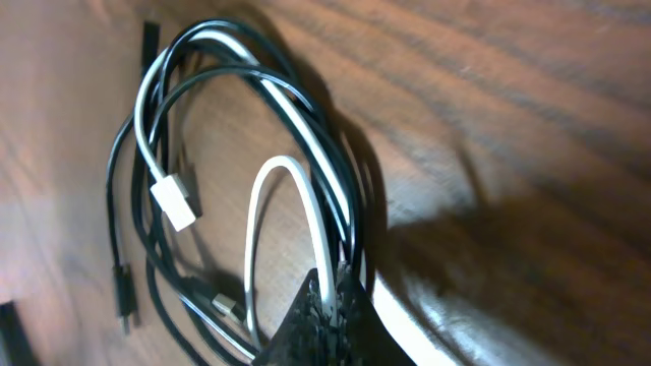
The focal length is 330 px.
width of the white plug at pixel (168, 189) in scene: 14 mm
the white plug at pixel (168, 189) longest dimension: 25 mm
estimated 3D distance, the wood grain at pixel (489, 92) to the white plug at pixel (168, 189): 144 mm
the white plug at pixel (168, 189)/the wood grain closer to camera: the wood grain
